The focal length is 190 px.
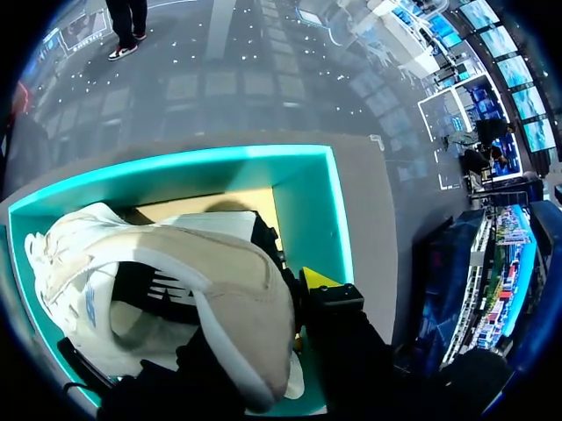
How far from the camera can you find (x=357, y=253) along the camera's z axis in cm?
32.0

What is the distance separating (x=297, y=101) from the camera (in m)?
0.307

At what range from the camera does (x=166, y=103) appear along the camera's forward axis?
8.56 inches

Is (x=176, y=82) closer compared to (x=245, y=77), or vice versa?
(x=176, y=82)

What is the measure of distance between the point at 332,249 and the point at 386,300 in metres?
0.345

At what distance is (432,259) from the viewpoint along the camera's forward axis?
1387 mm

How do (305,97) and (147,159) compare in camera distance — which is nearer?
(147,159)

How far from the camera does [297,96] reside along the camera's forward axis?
1.011 ft

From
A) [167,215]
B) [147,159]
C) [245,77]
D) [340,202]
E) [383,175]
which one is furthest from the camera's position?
[383,175]

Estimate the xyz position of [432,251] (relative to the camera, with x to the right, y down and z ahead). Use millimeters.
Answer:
(1494, 499, 1404)

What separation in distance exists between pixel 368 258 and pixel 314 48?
0.509 meters

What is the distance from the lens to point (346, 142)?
337mm

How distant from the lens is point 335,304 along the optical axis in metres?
0.070

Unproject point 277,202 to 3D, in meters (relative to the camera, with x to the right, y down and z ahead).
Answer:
(-0.011, 0.000, 0.252)

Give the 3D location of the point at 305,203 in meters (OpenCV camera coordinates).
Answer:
(0.019, 0.001, 0.180)

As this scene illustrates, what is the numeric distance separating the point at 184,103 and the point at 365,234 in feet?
1.289

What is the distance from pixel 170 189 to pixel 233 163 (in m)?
0.080

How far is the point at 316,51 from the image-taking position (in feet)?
1.149

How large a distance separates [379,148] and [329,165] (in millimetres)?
315

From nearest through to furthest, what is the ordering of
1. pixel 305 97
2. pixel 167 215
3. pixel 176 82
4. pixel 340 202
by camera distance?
pixel 340 202, pixel 167 215, pixel 176 82, pixel 305 97

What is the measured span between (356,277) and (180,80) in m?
0.477

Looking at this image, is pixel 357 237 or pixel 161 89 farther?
pixel 357 237

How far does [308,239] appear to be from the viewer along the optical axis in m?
0.184
